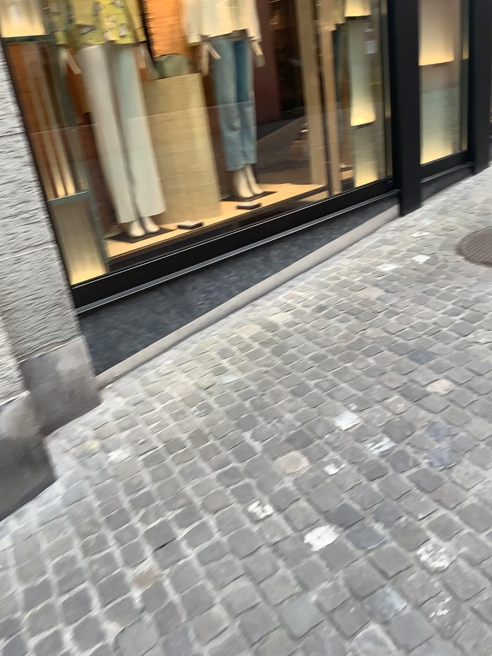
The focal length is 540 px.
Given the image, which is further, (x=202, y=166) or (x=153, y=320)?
(x=202, y=166)

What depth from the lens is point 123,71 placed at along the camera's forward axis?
3037 mm

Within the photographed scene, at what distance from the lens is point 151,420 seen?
2412 millimetres

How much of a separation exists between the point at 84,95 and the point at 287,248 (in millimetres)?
1444

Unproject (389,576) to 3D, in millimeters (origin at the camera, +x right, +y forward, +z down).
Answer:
(407, 1528, 719)

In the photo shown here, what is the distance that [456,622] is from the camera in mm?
1389

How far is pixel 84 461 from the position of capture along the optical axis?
2232 millimetres

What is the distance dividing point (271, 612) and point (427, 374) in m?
1.23

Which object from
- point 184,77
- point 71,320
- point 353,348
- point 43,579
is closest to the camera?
point 43,579

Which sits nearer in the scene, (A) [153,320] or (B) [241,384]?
(B) [241,384]

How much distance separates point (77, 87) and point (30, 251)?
3.36 ft

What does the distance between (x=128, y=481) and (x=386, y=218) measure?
2.83 meters

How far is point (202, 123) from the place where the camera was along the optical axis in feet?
11.0

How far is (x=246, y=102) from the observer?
12.7 ft

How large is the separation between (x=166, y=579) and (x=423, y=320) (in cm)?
174

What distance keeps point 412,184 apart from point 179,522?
3.14 metres

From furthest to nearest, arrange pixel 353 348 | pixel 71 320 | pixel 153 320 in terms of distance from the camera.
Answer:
pixel 153 320
pixel 353 348
pixel 71 320

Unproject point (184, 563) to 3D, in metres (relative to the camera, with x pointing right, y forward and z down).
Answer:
(-0.19, 1.70, 0.76)

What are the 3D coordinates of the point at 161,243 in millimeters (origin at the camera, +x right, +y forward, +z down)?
(-446, 2906, -414)

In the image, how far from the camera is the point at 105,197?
3.14 metres

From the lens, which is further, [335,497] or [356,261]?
[356,261]

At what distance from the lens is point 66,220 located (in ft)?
7.75

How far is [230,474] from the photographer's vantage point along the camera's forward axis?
2020 millimetres
